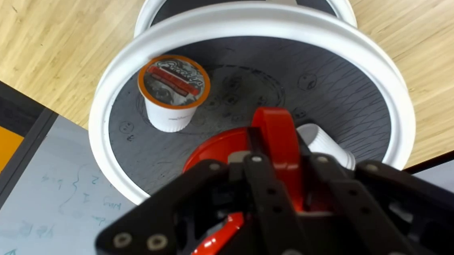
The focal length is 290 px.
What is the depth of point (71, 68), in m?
0.446
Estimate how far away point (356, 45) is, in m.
0.198
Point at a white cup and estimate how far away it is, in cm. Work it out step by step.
Position in the image: (173, 81)
Edges: (144, 101), (209, 81)
Size in pixels = √((209 - 144)² + (101 - 81)²) = 68 px
Real size ≈ 4.7 cm
Distance = focal length · real size / size in pixels = 290 · 4.7 / 68 = 20.0 cm
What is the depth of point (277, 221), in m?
0.083
